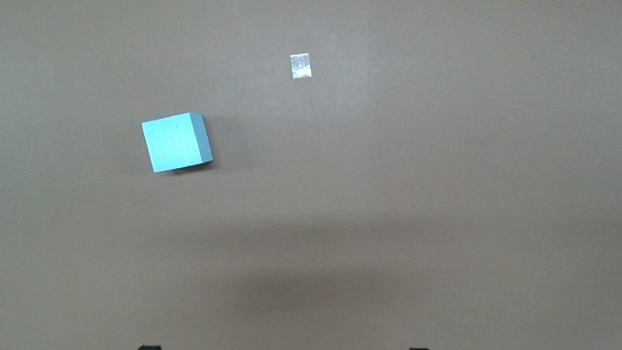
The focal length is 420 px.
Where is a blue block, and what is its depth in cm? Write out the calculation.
Pixel: (177, 140)
Endpoints: (148, 148), (207, 135)
Size in the image = sqrt((207 - 148)^2 + (148 - 135)^2) = 60 px
Actual size ≈ 7.1 cm
Distance = focal length * actual size / size in the image = 420 * 7.1 / 60 = 49.7 cm
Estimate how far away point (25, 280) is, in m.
0.571
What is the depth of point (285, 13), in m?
0.517
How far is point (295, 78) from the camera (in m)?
0.529
